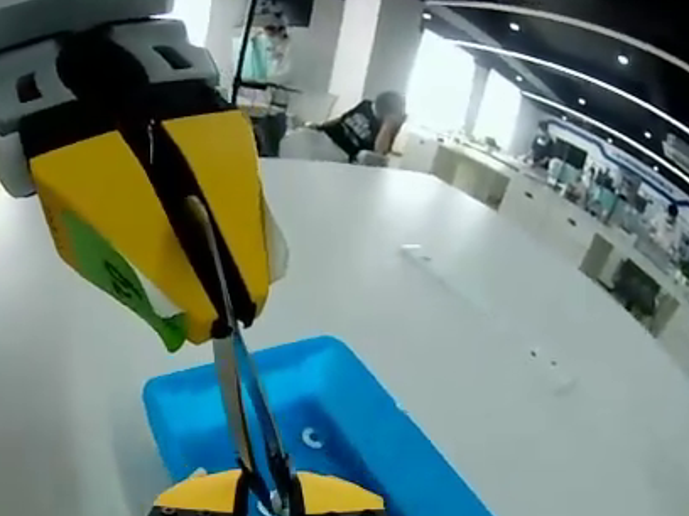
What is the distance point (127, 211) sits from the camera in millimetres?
56

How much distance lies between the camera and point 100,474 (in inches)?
5.15

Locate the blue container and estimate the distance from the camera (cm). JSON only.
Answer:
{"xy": [412, 481], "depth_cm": 16.4}

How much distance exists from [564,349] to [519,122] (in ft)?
19.276

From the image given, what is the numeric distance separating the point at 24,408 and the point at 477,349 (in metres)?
0.394

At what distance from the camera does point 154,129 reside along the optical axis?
7.3 cm

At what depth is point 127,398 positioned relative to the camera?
181 mm

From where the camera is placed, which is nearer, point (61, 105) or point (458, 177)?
point (61, 105)

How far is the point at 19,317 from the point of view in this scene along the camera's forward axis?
0.200 m

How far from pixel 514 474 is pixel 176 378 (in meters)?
0.246

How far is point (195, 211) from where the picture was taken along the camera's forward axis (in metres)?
0.065

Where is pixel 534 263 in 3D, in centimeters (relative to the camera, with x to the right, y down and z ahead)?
(40.9, -0.3, 68.9)

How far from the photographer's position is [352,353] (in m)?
0.205

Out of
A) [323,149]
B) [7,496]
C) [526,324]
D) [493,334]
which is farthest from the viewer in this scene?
[323,149]

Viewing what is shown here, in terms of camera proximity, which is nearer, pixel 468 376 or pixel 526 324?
pixel 468 376

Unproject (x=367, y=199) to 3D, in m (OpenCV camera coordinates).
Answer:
(0.047, -0.114, 0.696)

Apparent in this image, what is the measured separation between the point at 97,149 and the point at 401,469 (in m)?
0.197

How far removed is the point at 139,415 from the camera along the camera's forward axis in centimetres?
17.4

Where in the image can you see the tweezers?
(240,388)
